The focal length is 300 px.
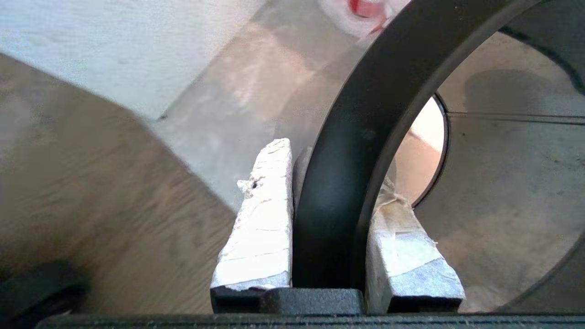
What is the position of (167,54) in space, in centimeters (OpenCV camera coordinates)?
(-19.3, -16.9, 44.2)

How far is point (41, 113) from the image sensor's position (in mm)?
567

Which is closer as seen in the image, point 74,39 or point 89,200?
point 74,39

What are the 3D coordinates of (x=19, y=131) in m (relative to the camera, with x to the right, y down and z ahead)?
(-0.537, -0.067, 0.566)

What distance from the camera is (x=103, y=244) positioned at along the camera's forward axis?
52.7 cm

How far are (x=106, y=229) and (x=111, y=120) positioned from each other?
0.20 metres

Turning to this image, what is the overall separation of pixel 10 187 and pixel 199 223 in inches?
15.04

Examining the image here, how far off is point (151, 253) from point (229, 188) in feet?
0.59

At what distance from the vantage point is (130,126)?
1.801 ft

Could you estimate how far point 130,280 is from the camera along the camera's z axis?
1.691ft

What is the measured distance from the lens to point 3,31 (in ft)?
0.89

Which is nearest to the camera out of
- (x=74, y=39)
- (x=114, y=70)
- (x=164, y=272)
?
(x=74, y=39)

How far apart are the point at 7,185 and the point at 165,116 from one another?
1.101 feet

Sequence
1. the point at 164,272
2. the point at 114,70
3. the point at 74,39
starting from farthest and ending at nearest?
the point at 164,272, the point at 114,70, the point at 74,39

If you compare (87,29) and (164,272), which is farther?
(164,272)

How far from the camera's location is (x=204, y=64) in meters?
0.53

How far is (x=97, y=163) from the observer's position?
0.55 metres

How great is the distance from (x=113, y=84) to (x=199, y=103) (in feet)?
0.51

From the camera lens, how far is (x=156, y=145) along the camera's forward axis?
1.769 feet

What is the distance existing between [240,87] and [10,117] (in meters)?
0.46

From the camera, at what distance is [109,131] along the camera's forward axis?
1.808 feet

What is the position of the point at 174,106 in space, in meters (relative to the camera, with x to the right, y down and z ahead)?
(-0.222, -0.111, 0.544)

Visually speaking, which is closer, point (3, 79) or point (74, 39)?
point (74, 39)
